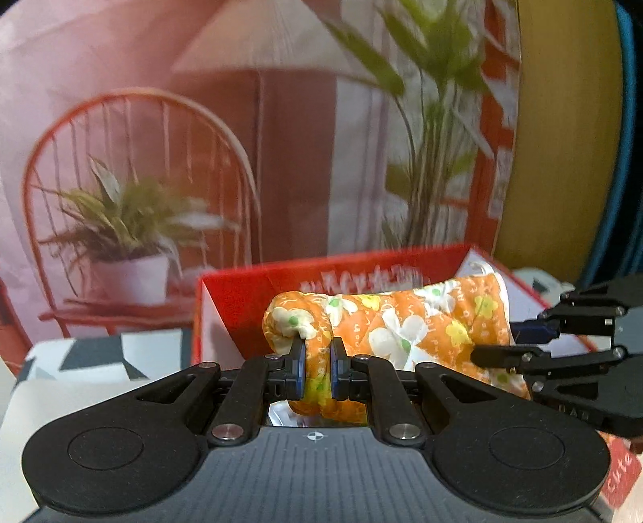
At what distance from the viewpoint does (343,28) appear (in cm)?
30.6

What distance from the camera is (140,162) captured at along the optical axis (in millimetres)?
331

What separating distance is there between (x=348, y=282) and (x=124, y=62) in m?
0.395

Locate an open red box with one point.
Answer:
(248, 298)

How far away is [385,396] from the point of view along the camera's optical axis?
7.5cm

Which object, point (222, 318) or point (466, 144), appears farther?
point (466, 144)

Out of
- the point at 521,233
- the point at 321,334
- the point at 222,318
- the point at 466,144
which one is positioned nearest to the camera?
the point at 321,334

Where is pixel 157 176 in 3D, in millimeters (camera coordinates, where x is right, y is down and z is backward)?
(-216, -128, -348)

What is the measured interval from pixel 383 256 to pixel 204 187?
0.256 meters

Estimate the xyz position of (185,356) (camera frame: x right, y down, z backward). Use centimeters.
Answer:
(-15.9, 10.2, -32.4)

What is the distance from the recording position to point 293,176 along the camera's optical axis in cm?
40.2

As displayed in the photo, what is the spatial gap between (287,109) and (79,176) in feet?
1.021

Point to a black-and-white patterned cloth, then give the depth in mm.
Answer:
(92, 354), 303 mm

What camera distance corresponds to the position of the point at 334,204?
0.440m

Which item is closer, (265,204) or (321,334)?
(321,334)

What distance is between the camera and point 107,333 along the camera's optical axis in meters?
0.435

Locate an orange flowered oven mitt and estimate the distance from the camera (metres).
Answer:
(405, 325), 0.165 metres

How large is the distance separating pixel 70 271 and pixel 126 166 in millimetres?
206

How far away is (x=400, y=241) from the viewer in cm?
49.4

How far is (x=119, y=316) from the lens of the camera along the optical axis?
428mm
